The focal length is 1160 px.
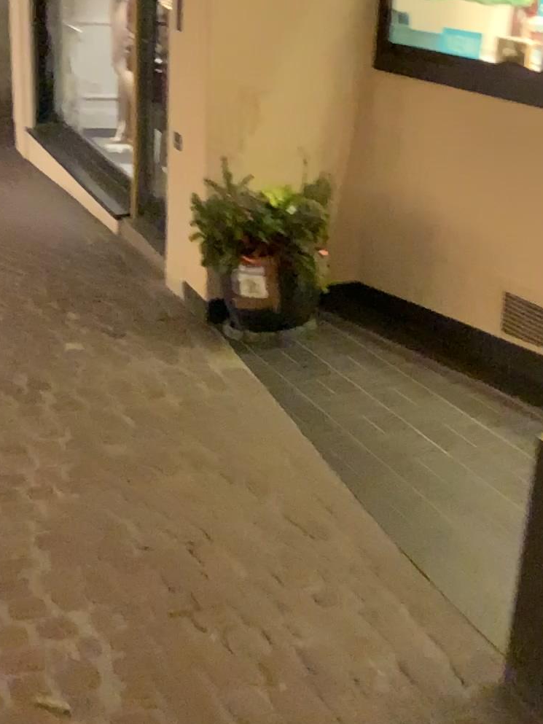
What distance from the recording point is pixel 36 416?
3789 millimetres

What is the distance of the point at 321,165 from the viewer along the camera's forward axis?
4.84 m

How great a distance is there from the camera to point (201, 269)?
467 centimetres

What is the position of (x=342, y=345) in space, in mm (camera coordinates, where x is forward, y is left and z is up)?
(4525, -280, 64)

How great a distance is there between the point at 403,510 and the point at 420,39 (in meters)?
2.16

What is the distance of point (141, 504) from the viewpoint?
316 cm

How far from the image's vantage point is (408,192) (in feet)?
15.3

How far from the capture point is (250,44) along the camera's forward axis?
4.56m

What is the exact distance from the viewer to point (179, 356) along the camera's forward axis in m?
4.39

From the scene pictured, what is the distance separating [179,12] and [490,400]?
1.95 meters

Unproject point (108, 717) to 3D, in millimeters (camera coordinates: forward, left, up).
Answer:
(2217, 314, -684)

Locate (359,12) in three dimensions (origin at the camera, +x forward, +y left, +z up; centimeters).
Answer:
(466, -35, 140)

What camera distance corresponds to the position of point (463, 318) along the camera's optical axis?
4.43 meters

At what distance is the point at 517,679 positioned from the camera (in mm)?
2279
